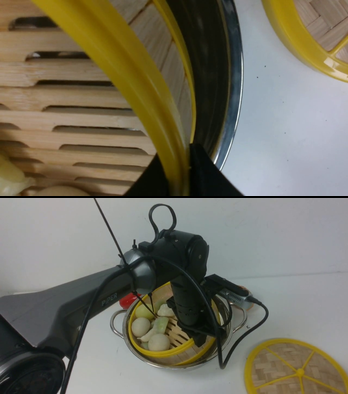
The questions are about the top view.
Q1. How far off is the pot wall at (234,95) from whoever took this picture? No need to be exact.
A1. 145mm

Q2. Give the depth of pixel (313,51) relative to the camera. No need to be exact.
A2. 194mm

Q3. Find the depth of pixel (137,78). No need to be exact.
A3. 66mm

Q4. Please tell me the depth of pixel (271,28) as seen from the camera. No need to be exact.
A4. 204mm

Q5. Which object has the greater depth, pixel (329,87) or pixel (100,42)?
A5. Pixel (329,87)

